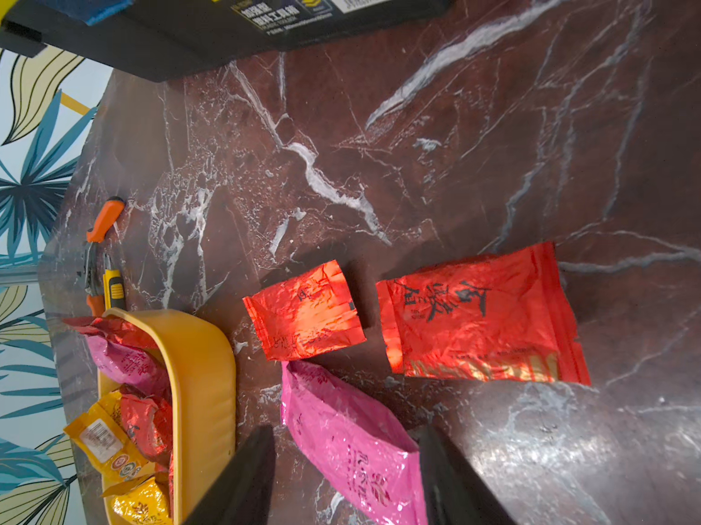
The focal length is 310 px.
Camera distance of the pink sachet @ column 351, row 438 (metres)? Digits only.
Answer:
0.173
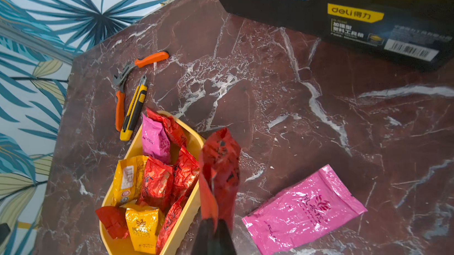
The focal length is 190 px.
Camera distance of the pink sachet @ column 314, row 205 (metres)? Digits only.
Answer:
0.212
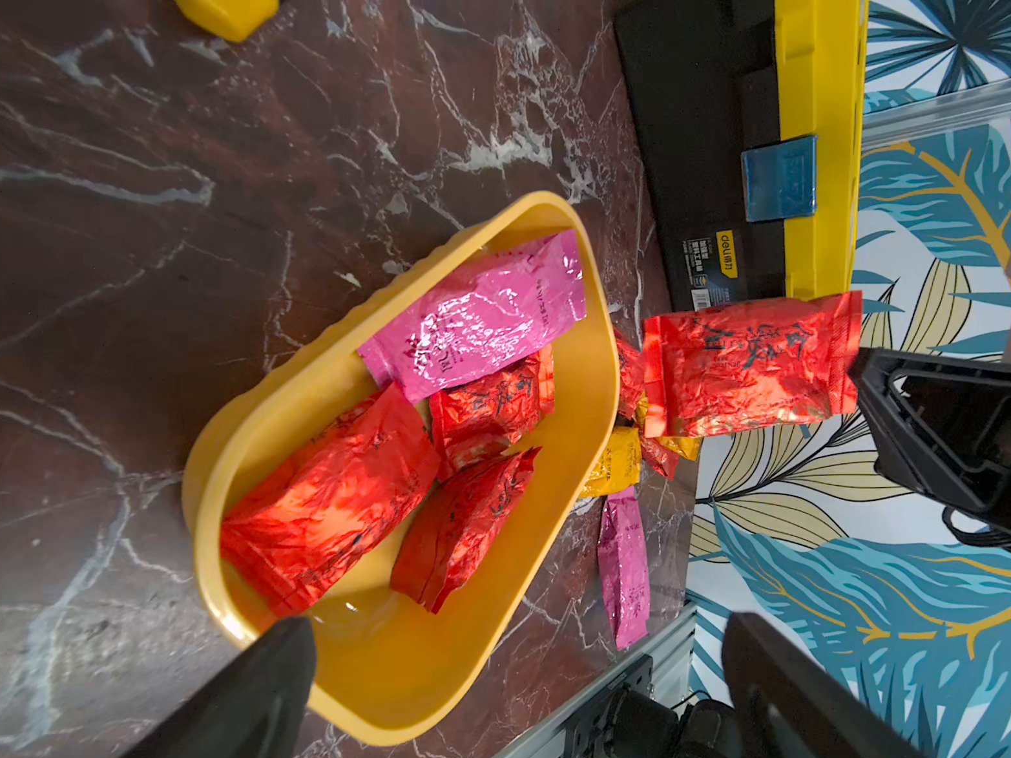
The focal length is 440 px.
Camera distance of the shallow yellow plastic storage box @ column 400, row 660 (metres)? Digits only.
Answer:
0.214
